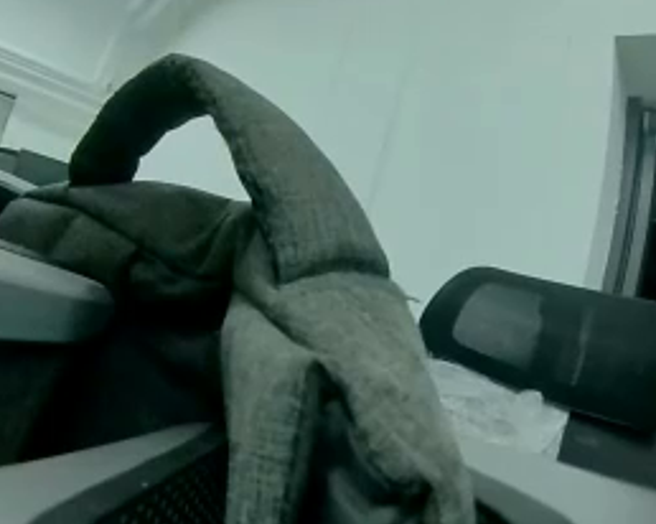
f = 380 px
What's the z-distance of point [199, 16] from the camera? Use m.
Approximately 2.551 metres.
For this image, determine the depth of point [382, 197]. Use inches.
38.1 inches.
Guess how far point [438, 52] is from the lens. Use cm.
Roughly 92.4 centimetres from the viewpoint.
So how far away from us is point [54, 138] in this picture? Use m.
Depth: 2.936 metres.
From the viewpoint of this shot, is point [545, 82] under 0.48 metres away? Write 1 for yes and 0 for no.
0
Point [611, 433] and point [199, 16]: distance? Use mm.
I get 3297 millimetres.
